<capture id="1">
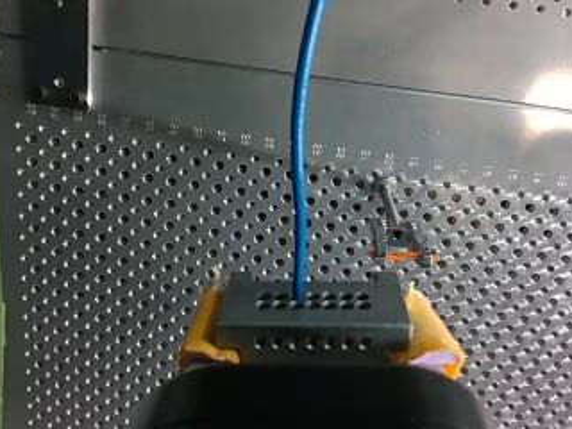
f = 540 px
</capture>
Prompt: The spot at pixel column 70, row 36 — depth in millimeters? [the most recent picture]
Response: ~433 mm

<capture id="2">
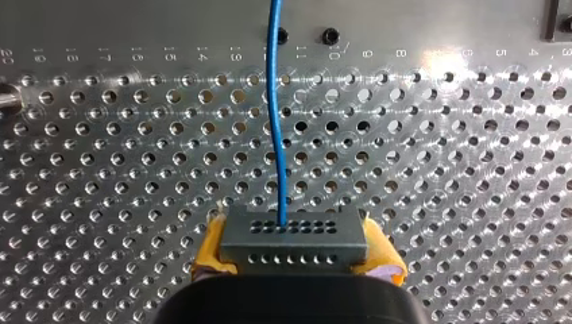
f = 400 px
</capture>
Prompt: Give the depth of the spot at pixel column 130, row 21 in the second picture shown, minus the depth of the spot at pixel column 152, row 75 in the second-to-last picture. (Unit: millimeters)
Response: -198 mm

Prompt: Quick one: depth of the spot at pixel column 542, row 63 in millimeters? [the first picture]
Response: ~406 mm

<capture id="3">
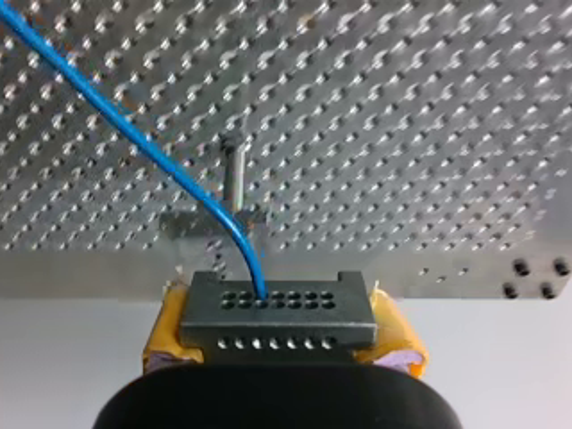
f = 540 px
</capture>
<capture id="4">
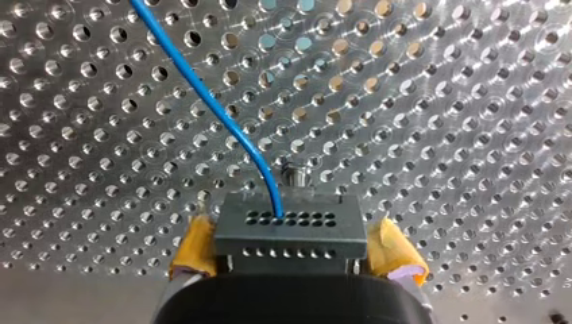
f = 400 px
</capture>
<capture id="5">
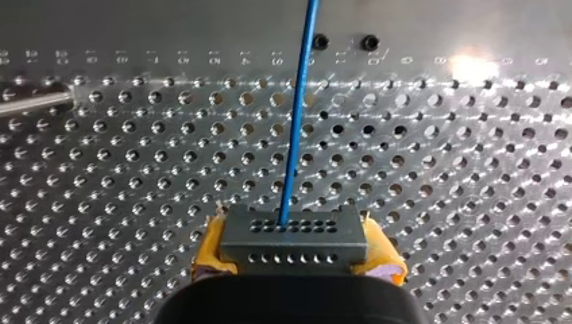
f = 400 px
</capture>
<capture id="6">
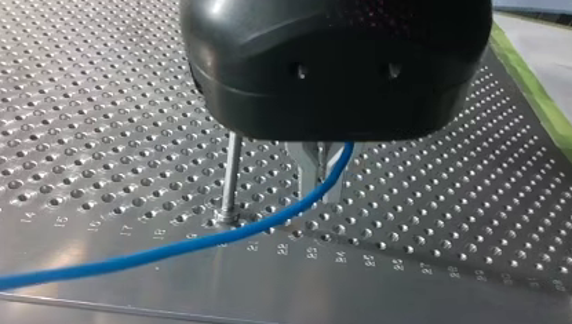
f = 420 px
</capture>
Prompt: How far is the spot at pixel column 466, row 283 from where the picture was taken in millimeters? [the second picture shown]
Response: ~293 mm

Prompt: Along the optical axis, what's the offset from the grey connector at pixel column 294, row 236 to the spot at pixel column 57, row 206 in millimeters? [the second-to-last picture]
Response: ~184 mm

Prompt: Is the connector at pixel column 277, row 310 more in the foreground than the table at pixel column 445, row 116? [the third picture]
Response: Yes

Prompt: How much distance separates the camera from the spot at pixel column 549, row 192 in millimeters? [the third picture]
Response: ~361 mm

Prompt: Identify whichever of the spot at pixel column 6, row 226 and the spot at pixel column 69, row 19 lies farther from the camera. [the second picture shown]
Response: The spot at pixel column 6, row 226

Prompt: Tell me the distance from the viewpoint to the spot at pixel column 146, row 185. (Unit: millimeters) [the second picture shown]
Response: ~273 mm

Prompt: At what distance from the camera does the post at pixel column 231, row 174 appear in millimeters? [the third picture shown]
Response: ~311 mm

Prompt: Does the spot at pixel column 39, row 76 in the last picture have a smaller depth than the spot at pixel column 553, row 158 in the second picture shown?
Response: No

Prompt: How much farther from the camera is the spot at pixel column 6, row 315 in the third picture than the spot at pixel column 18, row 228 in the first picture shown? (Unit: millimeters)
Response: 132 mm

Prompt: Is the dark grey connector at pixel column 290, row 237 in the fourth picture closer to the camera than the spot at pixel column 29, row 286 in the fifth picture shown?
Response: Yes

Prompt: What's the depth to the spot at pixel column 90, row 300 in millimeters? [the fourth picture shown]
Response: ~323 mm

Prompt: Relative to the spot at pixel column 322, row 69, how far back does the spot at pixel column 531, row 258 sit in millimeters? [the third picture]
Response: ~120 mm

